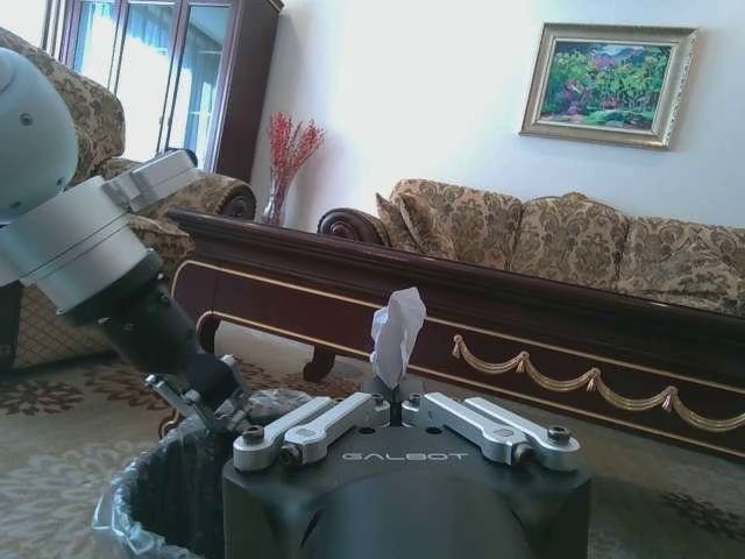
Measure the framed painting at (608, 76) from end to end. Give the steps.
Actual size ~ 65.7 cm
Edge pixels: (602, 142), (614, 25)
Size in the image = sqrt((614 - 602)**2 + (142 - 25)**2) = 118 px
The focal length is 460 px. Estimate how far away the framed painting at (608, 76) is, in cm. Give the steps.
Distance = focal length * actual size / size in the image = 460 * 65.7 / 118 = 256.1 cm
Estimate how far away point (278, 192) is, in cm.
304.7
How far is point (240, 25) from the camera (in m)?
2.87
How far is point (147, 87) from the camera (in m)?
3.14
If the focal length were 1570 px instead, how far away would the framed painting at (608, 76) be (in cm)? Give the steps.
Distance = focal length * actual size / size in the image = 1570 * 65.7 / 118 = 874.1 cm
